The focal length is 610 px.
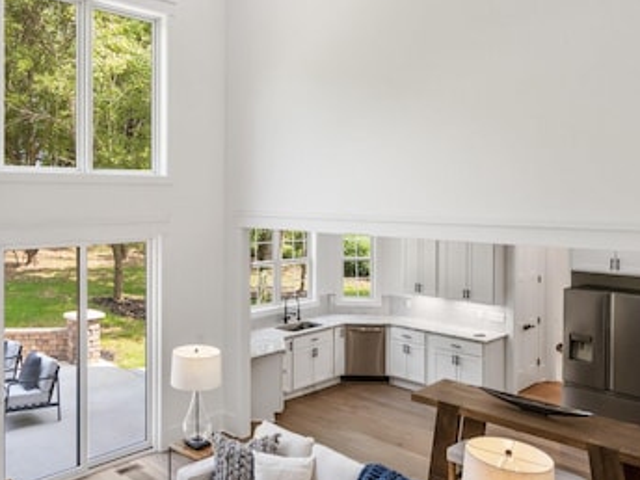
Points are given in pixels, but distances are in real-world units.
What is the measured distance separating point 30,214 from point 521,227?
4.16 metres

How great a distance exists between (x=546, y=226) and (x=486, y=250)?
12.9 feet

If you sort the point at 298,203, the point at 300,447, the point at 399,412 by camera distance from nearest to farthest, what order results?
the point at 300,447, the point at 298,203, the point at 399,412

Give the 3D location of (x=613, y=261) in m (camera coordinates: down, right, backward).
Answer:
(0.25, 3.33, -7.61)

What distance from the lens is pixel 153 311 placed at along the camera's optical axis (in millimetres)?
6372

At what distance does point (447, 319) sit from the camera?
9427 millimetres

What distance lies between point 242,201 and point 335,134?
56.0 inches

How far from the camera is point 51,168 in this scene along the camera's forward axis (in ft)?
18.0

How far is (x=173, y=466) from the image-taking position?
606 cm

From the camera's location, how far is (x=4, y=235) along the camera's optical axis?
5.03 meters

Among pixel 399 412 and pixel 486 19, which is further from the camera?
pixel 399 412

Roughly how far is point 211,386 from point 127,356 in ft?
4.66

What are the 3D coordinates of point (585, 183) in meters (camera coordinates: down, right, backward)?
(-0.40, 1.84, -4.64)

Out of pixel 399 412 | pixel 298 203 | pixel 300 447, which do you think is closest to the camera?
pixel 300 447

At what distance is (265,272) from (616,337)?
454cm

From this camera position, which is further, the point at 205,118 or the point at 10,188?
the point at 205,118

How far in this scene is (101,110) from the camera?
594 centimetres

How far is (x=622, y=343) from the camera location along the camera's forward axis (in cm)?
738

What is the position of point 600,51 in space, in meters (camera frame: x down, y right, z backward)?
(-1.30, 1.90, -4.55)

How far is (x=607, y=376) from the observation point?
750 cm

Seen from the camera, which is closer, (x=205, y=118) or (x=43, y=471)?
(x=43, y=471)

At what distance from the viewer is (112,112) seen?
6.03m

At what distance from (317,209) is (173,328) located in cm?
201
